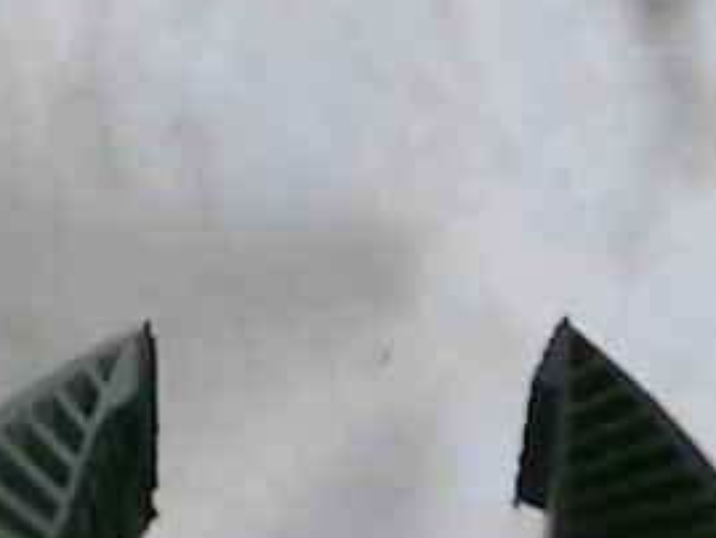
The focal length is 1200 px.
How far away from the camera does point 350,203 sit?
14.2 cm

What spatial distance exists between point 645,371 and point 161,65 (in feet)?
0.217

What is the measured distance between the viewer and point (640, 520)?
0.105 m

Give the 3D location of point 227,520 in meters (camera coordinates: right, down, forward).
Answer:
(-0.016, 0.031, 0.152)

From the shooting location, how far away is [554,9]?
0.135 m

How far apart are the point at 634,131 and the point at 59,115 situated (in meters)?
0.067

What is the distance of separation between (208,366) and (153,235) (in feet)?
0.057

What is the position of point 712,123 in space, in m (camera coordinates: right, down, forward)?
(0.039, -0.016, 0.137)

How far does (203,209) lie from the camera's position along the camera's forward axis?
0.143m

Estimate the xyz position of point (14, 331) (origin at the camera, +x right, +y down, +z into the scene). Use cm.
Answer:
(-4.3, 0.8, 14.9)

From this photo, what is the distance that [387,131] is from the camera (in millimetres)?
140

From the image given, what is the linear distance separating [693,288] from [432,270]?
29 millimetres

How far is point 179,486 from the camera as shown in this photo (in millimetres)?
151

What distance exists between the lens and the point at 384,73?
5.44 inches

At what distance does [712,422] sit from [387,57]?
0.182ft

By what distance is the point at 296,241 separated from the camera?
14.3cm

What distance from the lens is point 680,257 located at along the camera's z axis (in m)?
0.141

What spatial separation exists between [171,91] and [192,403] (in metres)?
0.038
